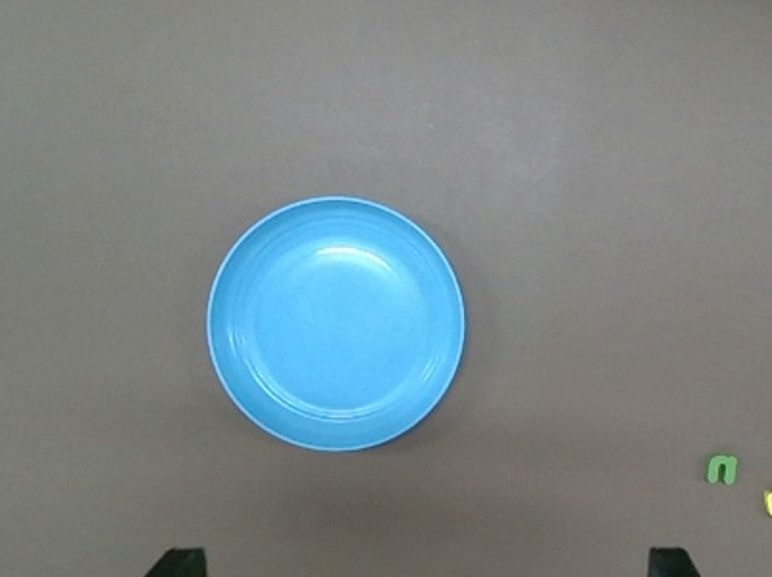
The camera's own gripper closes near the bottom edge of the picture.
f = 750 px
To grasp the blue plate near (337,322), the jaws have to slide left.
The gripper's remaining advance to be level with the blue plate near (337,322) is 43.3 centimeters.
